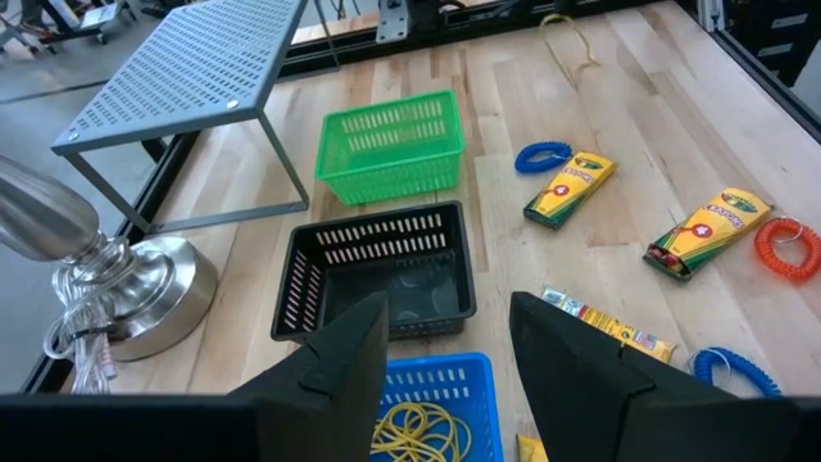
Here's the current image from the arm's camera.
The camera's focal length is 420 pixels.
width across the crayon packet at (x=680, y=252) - 0.036 meters.
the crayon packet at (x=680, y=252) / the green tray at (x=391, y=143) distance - 0.320 meters.
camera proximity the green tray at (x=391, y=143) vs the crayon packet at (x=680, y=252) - The crayon packet.
